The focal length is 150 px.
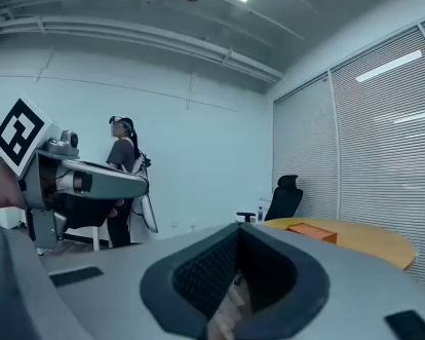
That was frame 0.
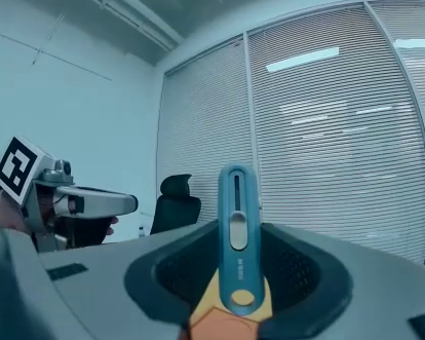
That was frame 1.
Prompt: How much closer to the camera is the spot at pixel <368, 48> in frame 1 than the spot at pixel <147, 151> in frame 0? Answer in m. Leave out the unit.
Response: 1.61

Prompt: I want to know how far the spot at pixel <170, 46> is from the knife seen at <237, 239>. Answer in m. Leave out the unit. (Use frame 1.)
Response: 2.31

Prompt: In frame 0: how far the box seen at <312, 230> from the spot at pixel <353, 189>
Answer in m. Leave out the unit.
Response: 0.84

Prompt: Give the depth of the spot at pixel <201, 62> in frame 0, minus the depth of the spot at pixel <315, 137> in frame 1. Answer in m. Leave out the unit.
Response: 1.50

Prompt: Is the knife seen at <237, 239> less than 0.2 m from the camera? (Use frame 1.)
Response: Yes.

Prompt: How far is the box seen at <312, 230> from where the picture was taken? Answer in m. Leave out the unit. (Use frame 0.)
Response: 0.73

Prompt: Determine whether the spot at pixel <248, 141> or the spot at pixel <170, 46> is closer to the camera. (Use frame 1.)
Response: spot at pixel <248, 141>

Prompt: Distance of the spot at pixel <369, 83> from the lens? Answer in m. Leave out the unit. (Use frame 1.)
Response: 0.55

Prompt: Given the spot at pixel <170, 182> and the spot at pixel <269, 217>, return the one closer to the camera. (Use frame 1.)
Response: spot at pixel <269, 217>

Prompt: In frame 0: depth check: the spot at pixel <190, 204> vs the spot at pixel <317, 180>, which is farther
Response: spot at pixel <190, 204>

